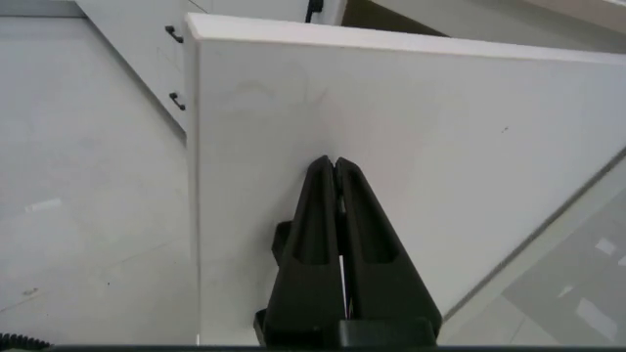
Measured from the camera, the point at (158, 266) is 31.1 in away.
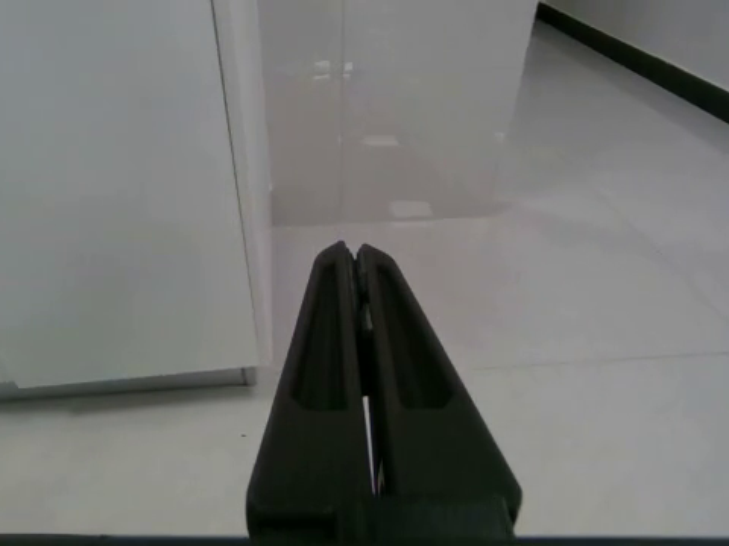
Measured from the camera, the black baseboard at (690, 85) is 72.1 in away.
